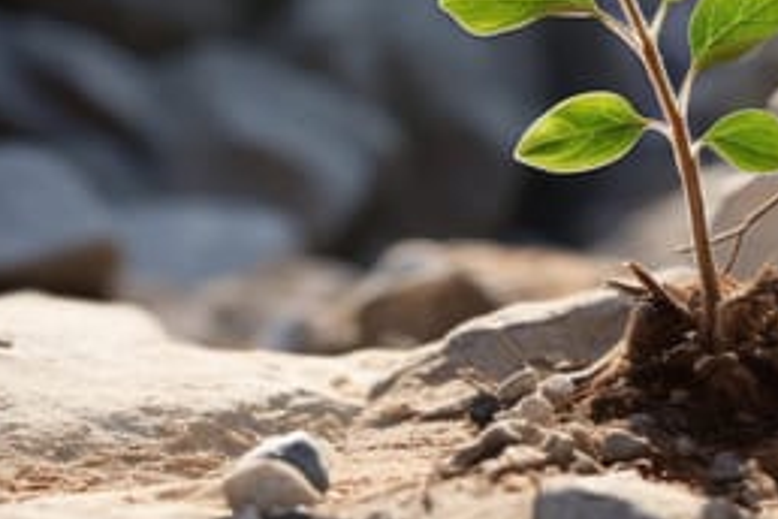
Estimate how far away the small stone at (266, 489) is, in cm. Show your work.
Endpoints: (220, 492), (322, 492)
Physical size ≈ 2.3 cm
Apparent size = 322 - 220 = 102 px
Focal length ≈ 3110 px
Distance from the camera = focal length × physical size / apparent size = 3110 × 2.3 / 102 = 70.1 cm
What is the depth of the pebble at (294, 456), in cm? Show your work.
Endpoints: (253, 447), (331, 487)
Physical size ≈ 2.1 cm
Apparent size = √((331 - 253)² + (487 - 447)²) = 88 px
Distance from the camera = focal length × physical size / apparent size = 3110 × 2.1 / 88 = 74.2 cm
